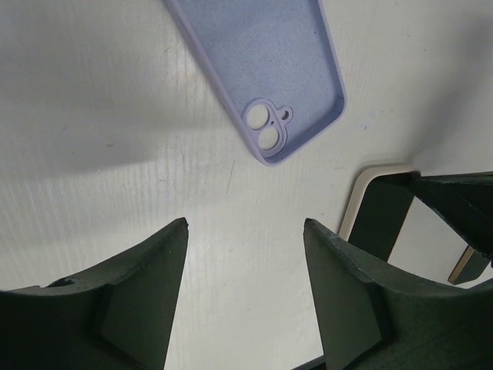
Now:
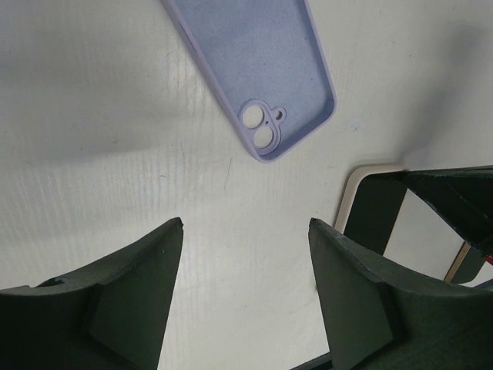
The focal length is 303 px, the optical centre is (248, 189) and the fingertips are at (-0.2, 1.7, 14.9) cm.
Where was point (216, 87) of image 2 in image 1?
[218, 85]
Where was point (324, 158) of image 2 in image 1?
[332, 159]
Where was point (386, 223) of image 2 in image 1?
[393, 226]
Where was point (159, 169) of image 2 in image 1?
[158, 173]
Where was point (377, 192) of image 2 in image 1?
[386, 194]
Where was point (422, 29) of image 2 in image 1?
[438, 22]
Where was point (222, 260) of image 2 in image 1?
[223, 265]
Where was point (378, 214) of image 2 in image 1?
[385, 216]
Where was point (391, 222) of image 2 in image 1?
[398, 225]
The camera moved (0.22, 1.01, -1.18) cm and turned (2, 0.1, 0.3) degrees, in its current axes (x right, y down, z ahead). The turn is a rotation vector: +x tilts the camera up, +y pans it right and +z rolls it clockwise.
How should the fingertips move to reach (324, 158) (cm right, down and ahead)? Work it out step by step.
In image 1: (332, 159)
Lens distortion: small
Corrected for the turn = (332, 159) rotated by (-2, -0.1, -0.3) degrees = (331, 169)
Shift in y = 169 - 158 = 11 px
Pixels from centre = 169 - 189 = -20 px
Depth = (focal length * move down - pixels from centre * move ahead) / shift = (303 * 1.01 - (-20) * (-1.18)) / 11 = (306.03 - 23.6) / 11 = 282.43 / 11 = 25.7 cm
Right of the camera = (x - centre x) * depth / focal length = (324 - 248) * 25.7 / 303 = 6.4 cm
Down from the camera = (y - centre y) * depth / focal length = (158 - 189) * 25.7 / 303 = -2.6 cm
Offset = (right, down, depth) - fingertips = (6.4, -2.6, 25.7) - (-0.2, 1.7, 14.9) = (6.6, -4.3, 10.8) cm
If I closed now, would that point be between the fingertips? no
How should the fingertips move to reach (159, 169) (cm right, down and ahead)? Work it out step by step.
In image 1: (158, 173)
Lens distortion: small
Corrected for the turn = (158, 173) rotated by (-2, -0.1, -0.3) degrees = (157, 184)
Shift in y = 184 - 169 = 15 px
Pixels from centre = 184 - 189 = -5 px
Depth = (focal length * move down - pixels from centre * move ahead) / shift = (303 * 1.01 - (-5) * (-1.18)) / 15 = (306.03 - 5.9) / 15 = 300.13 / 15 = 20.0 cm
Right of the camera = (x - centre x) * depth / focal length = (159 - 248) * 20.0 / 303 = -5.9 cm
Down from the camera = (y - centre y) * depth / focal length = (169 - 189) * 20.0 / 303 = -1.3 cm
Offset = (right, down, depth) - fingertips = (-5.9, -1.3, 20.0) - (-0.2, 1.7, 14.9) = (-5.7, -3.0, 5.1) cm
If I closed now, would that point be between the fingertips? no
